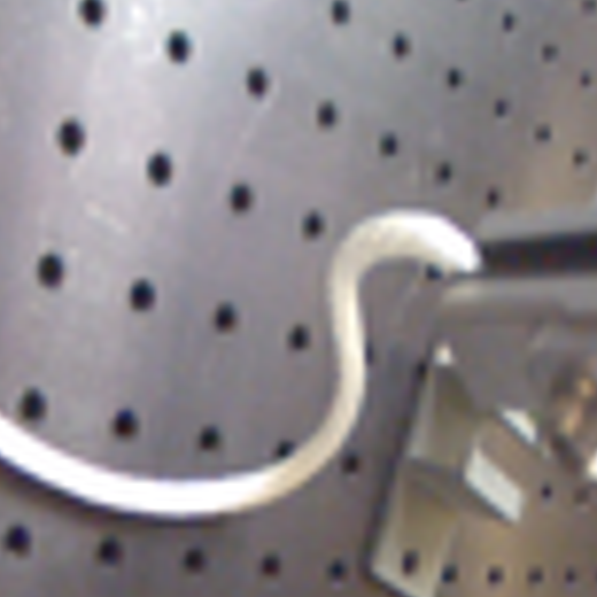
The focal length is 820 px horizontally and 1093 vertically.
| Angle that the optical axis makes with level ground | 54 degrees |
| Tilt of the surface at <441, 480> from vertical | 5 degrees |
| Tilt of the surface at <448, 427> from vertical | 57 degrees |
